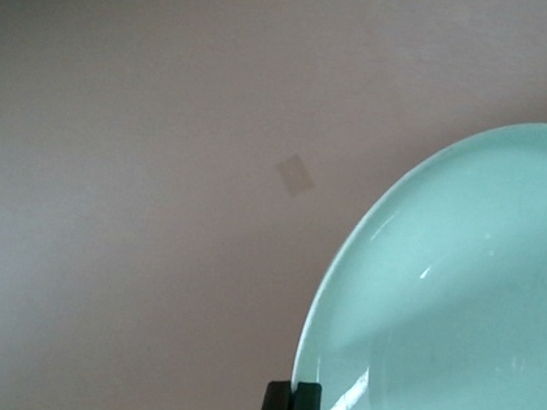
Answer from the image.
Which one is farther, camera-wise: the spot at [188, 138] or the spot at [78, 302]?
the spot at [78, 302]

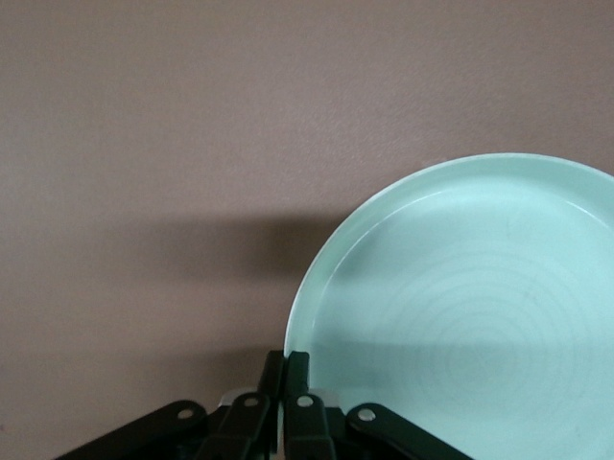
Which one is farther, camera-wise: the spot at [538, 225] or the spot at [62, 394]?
the spot at [62, 394]

